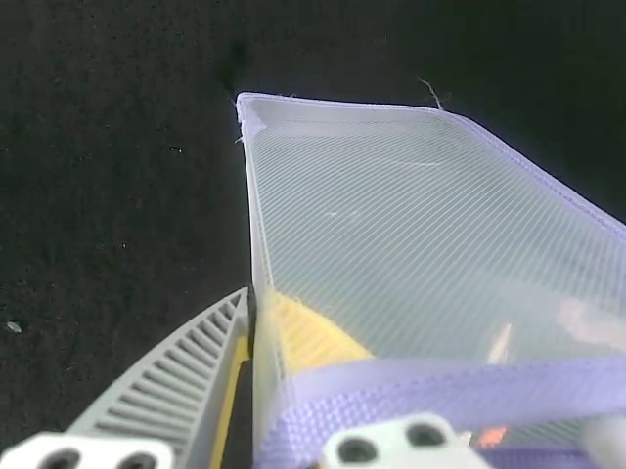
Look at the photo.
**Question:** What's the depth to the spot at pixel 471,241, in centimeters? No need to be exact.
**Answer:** 19

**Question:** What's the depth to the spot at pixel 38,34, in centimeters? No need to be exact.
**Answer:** 23

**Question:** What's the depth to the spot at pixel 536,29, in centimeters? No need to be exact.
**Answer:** 26

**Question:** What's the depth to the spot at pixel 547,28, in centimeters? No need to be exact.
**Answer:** 26

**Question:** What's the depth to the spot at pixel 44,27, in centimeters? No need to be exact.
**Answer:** 23

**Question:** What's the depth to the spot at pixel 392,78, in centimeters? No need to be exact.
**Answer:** 25

